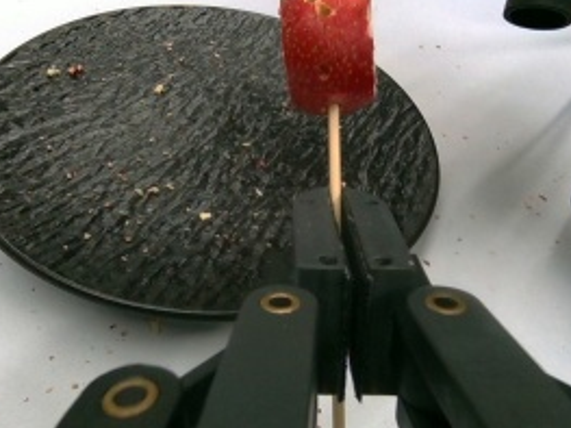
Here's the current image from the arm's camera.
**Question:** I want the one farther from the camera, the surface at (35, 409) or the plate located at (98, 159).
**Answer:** plate located at (98, 159)

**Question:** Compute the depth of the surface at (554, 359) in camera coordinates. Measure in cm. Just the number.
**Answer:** 18.4

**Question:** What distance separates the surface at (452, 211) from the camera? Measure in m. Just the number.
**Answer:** 0.231

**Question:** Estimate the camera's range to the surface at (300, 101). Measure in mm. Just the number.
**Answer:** 104

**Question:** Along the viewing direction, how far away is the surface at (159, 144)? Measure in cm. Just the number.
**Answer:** 21.6

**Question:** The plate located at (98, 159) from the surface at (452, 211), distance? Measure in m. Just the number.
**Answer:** 0.166

